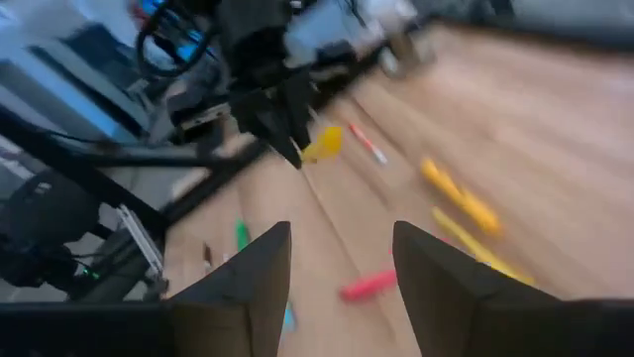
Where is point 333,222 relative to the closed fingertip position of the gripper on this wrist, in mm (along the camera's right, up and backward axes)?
(16, -40, -340)

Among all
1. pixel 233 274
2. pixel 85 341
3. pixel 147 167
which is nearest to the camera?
pixel 85 341

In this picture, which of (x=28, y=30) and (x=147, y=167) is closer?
(x=147, y=167)

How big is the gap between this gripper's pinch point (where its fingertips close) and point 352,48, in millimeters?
249

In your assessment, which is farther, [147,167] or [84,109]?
[84,109]

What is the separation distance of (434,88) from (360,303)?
0.359m

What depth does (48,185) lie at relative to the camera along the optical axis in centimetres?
127.7

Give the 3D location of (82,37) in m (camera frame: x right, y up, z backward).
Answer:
(-3.141, 1.942, -4.317)

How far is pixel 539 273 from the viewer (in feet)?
0.903

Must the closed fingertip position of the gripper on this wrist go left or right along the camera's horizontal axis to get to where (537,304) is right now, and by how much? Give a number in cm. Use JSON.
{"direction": "right", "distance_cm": 3.0}

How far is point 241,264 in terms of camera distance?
0.072 meters

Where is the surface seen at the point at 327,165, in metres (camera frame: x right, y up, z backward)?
(0.022, 0.026, -0.543)

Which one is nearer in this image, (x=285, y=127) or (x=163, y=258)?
(x=285, y=127)

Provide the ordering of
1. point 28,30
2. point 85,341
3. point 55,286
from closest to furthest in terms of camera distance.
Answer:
point 85,341 < point 55,286 < point 28,30

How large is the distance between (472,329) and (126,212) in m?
0.713

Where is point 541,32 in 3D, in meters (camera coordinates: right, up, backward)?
(0.323, 0.210, -0.452)

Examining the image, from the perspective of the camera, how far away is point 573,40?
417mm

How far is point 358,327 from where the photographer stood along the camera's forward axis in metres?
0.331

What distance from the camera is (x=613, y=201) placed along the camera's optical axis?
279 mm

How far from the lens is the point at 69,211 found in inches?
50.59

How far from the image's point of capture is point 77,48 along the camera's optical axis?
170.94 inches

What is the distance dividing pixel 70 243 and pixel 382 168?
1.430 m

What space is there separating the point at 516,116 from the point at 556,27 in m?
0.160

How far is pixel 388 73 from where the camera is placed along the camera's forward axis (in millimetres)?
605

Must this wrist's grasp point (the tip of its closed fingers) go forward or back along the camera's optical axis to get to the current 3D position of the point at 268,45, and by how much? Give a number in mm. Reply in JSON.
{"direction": "forward", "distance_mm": 177}

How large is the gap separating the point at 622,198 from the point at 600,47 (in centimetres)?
22.7

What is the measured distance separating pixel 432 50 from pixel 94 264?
0.862 meters
